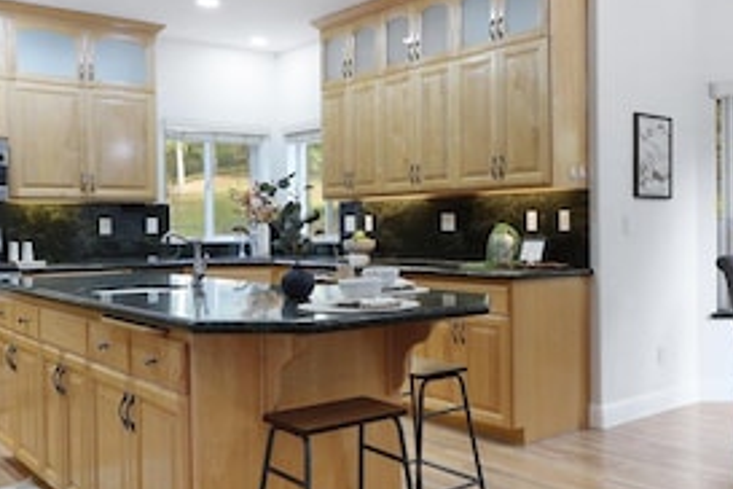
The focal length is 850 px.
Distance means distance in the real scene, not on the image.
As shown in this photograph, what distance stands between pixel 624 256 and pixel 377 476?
2.45 m

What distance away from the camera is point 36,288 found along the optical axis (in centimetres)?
365

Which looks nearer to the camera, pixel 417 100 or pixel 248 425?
pixel 248 425

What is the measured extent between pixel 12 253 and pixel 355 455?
4106mm

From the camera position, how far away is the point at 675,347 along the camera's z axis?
5.09m

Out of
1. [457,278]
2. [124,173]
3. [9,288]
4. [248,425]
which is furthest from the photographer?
[124,173]

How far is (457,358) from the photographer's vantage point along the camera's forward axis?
473cm

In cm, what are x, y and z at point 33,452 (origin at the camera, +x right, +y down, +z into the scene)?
(-141, 89, 386)

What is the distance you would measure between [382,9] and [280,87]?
6.72 ft

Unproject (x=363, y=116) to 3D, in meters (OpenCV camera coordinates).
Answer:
(0.01, -0.89, 5.97)

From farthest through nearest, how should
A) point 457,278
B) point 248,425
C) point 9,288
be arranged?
point 457,278, point 9,288, point 248,425

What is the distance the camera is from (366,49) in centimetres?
599

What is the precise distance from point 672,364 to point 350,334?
10.0ft

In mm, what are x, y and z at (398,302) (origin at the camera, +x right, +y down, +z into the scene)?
(114, 183, 2723)

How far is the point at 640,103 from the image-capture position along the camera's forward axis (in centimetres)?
489

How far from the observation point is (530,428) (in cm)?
440

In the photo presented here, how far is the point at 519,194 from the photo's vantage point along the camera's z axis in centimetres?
524

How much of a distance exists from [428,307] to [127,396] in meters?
1.02

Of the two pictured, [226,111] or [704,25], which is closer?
[704,25]

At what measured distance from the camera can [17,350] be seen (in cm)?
404

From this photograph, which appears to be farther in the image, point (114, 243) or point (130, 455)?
point (114, 243)

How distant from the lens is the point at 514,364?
14.3 ft

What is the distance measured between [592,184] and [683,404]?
5.18ft
